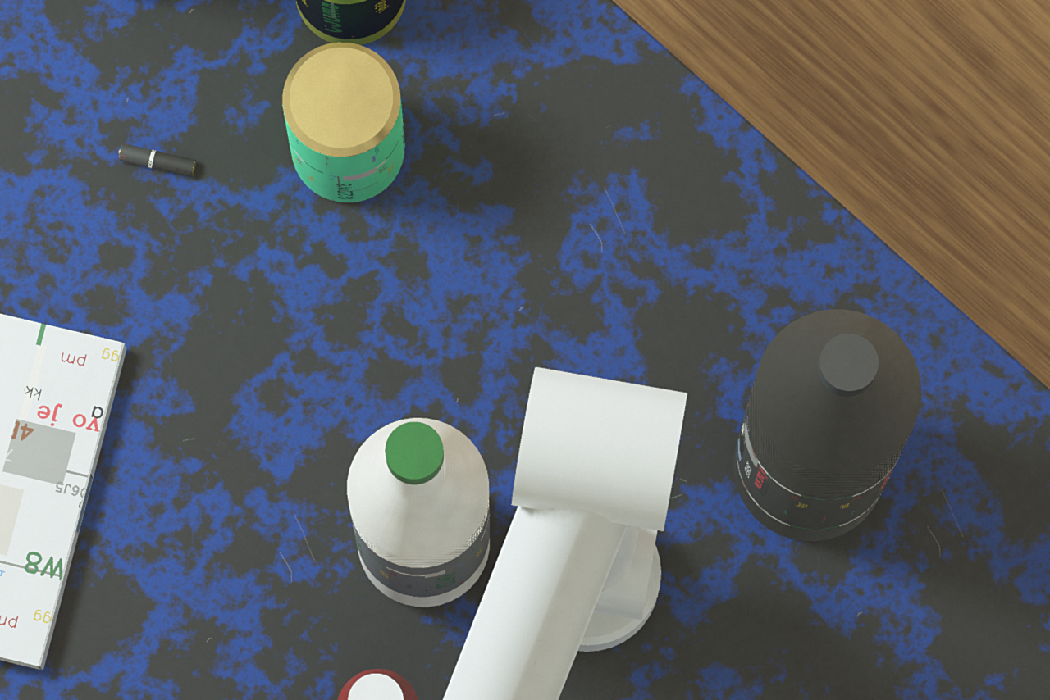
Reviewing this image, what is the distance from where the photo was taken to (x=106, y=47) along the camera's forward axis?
272.8cm

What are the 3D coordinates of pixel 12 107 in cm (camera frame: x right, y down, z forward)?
(-30.0, -14.2, 272.1)

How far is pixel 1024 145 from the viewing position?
3.653m

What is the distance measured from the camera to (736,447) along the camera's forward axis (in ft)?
8.747

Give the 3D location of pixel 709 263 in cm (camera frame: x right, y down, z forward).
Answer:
(10.8, -5.0, 270.5)

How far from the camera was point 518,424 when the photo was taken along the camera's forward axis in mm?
2686

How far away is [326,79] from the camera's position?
2.599 meters

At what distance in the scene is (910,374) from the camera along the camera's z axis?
2445 mm

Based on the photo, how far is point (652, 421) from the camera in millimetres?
2057

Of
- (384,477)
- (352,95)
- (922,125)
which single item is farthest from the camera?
(922,125)

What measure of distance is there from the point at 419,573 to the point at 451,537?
6.9cm

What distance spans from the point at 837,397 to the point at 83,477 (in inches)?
19.46

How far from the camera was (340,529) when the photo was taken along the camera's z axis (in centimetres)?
267.3

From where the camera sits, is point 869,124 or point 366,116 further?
point 869,124

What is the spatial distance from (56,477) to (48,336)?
82 millimetres

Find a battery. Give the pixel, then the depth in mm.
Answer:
(157, 160), 2705 mm

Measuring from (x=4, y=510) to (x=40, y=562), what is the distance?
37 mm
